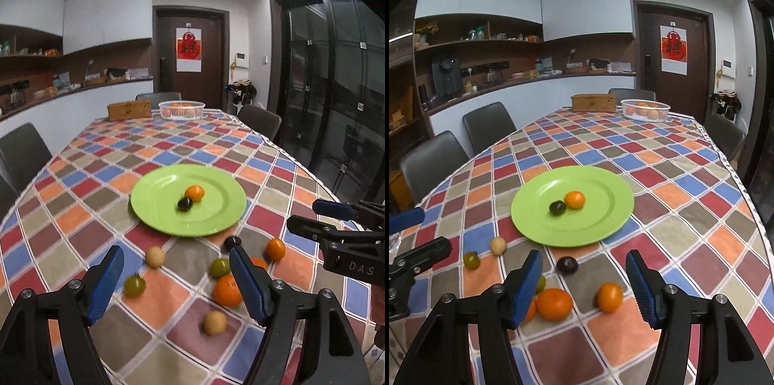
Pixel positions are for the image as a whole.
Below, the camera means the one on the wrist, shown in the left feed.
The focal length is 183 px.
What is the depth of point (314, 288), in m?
0.192
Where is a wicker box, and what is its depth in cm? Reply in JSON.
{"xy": [128, 110], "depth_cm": 92.4}
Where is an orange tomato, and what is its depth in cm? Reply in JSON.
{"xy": [195, 193], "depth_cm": 33.4}
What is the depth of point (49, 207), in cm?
34.9
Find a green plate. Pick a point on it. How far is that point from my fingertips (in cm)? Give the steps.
Where the fingertips would meet: pixel (176, 249), depth ≈ 13.1 cm
Green plate: pixel (155, 207), depth ≈ 33.2 cm
Ahead = object depth - fingertip depth = 33.2 - 13.1 = 20.1 cm
Right of the fingertips ≈ -3.9 cm
Down from the fingertips ≈ -2.3 cm
Straight-line distance = sqrt(ahead^2 + right^2 + down^2) = sqrt(20.1^2 + (-3.9)^2 + (-2.3)^2) = 20.6 cm
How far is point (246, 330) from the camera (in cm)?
16.5
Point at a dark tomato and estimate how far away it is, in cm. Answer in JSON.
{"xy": [185, 204], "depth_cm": 31.6}
